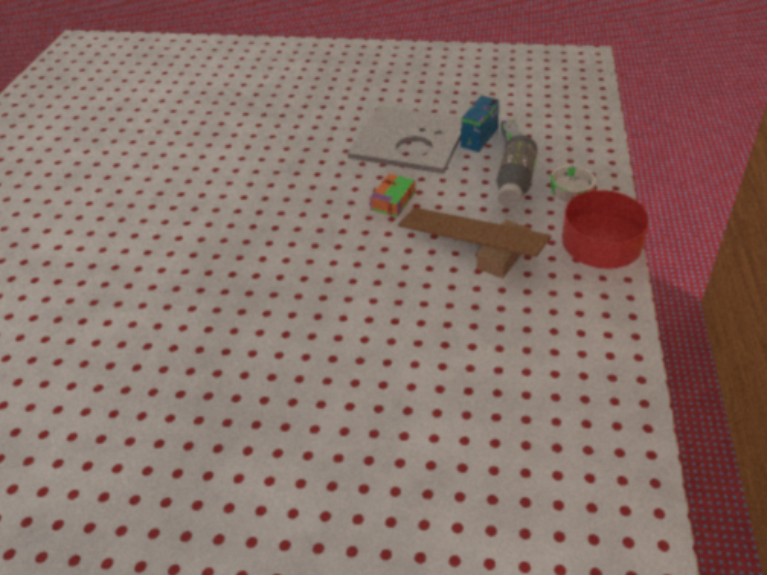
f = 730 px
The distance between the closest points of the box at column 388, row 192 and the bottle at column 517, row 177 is 10.7 centimetres.
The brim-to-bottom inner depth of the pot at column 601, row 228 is 3.7 centimetres.
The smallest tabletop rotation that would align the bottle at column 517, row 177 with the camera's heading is 19 deg.
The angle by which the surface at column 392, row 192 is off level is 1 deg.
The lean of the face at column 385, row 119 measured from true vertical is 90 deg.
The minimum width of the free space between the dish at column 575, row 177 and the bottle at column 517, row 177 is 2.3 centimetres.
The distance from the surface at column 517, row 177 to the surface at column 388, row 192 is 16.9 centimetres.
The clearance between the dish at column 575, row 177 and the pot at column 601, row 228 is 2.7 centimetres.
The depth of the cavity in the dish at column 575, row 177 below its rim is 1.5 centimetres.
